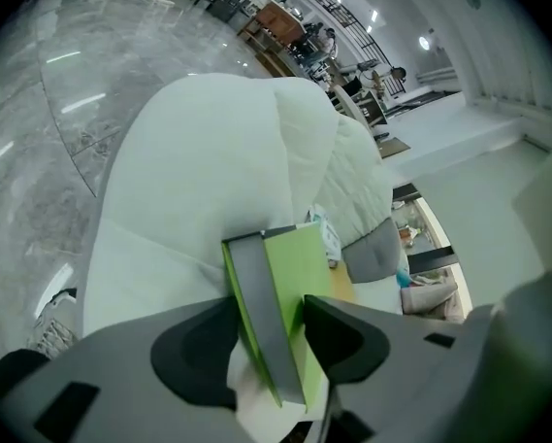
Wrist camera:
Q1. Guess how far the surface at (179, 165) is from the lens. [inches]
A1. 3.4in from the camera.

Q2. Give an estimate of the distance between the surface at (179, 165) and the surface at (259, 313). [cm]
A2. Around 10.8cm.

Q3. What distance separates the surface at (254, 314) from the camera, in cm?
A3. Looks like 7.7cm.

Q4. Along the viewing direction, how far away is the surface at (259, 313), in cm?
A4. Approximately 7.7cm.

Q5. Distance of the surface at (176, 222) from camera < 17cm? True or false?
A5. True.

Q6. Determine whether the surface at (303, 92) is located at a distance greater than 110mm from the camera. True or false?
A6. True.

